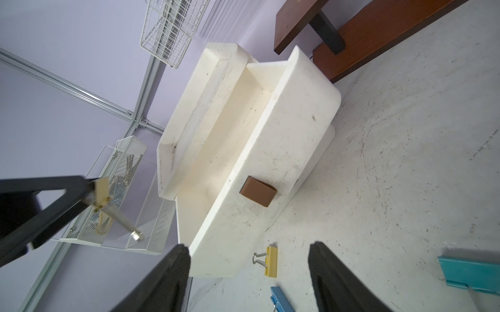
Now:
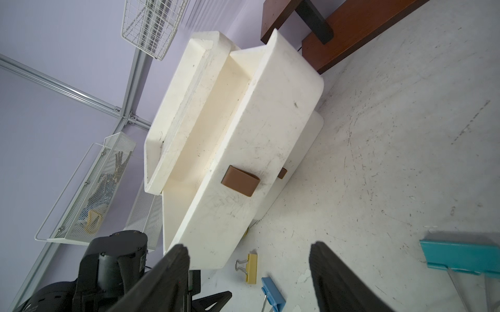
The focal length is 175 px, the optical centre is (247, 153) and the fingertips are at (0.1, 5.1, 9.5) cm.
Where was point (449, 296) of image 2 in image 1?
out of view
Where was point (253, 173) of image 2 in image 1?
[270, 184]
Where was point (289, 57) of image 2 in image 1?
[310, 73]
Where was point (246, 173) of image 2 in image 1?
[264, 183]
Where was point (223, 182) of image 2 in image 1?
[241, 192]
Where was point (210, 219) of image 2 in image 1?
[227, 228]
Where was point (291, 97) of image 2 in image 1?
[309, 110]
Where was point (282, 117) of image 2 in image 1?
[300, 130]
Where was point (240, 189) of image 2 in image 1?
[258, 199]
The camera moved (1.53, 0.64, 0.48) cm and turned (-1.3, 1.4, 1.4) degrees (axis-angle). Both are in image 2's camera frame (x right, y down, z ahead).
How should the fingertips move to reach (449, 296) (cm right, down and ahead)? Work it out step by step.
In image 1: out of view, so can't triangulate
Depth ≈ 17.2 cm
Right of the camera ≈ 19.9 cm
Down from the camera ≈ 13.2 cm
From the fingertips = (right, down, depth) - fingertips = (19.9, 13.2, 17.2) - (0.1, 5.1, 9.5) = (19.8, 8.1, 7.7) cm
Would the fingertips close on that exact spot? no
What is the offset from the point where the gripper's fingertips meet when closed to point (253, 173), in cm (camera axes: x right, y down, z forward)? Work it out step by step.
In image 1: (270, 184)
Lens distortion: small
Corrected for the turn = (270, 184) rotated by (1.3, -1.4, -1.4) degrees = (266, 179)
Parallax in x = 266 - 253 = 13 px
Pixels from centre = 266 - 247 = 19 px
Depth = (focal length × move right - pixels from centre × move ahead) / parallax = (175 × 1.53 - 19 × 0.48) / 13 = (267.75 - 9.12) / 13 = 258.63 / 13 = 19.9 cm
Right of the camera = (x - centre x) × depth / focal length = (253 - 247) × 19.9 / 175 = 0.7 cm
Down from the camera = (y - centre y) × depth / focal length = (173 - 153) × 19.9 / 175 = 2.3 cm
From the fingertips = (right, down, depth) - fingertips = (0.7, 2.3, 19.9) - (0.1, 5.1, 9.5) = (0.6, -2.8, 10.4) cm
Would the fingertips close on that exact spot? no
